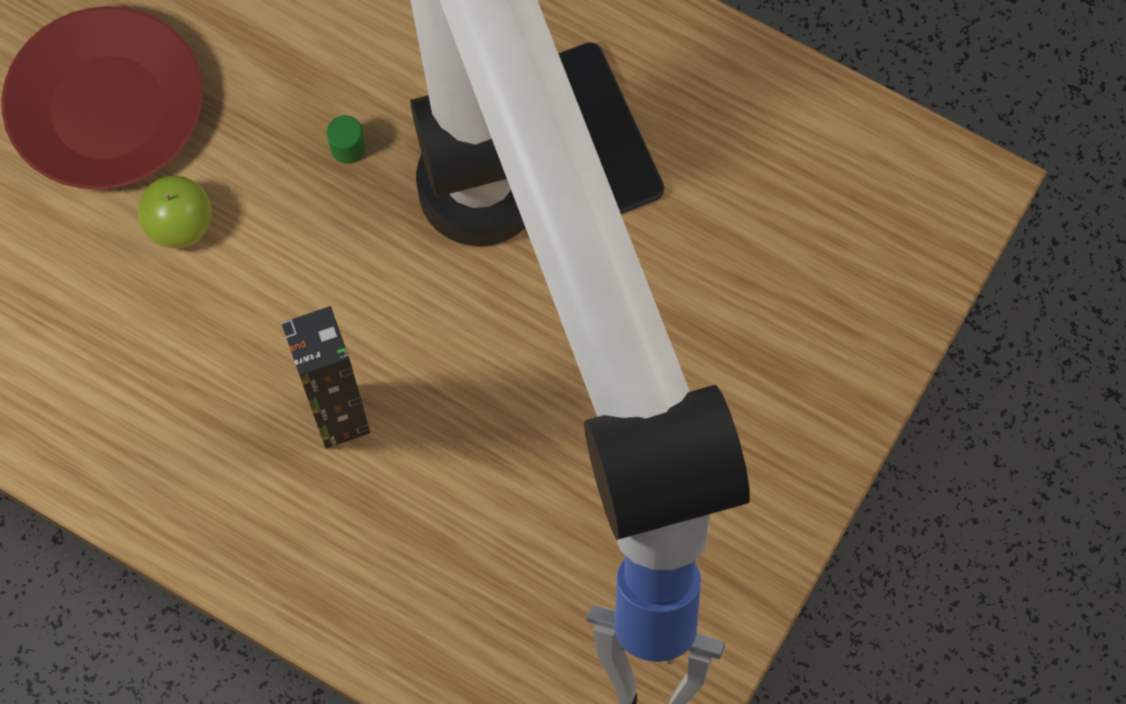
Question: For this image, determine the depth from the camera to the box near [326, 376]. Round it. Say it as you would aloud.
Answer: One hundred sixty-five centimetres

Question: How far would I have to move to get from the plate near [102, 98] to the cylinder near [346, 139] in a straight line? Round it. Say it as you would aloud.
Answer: Twenty-two centimetres

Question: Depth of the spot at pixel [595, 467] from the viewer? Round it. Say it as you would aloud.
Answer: One hundred forty-three centimetres

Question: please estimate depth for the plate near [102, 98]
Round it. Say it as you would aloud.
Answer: One hundred ninety-one centimetres

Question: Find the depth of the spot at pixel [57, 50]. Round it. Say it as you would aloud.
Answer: One hundred ninety-one centimetres

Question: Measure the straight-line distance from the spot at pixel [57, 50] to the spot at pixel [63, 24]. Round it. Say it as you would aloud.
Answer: Two centimetres

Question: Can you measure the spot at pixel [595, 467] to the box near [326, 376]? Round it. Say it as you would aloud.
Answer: Thirty centimetres

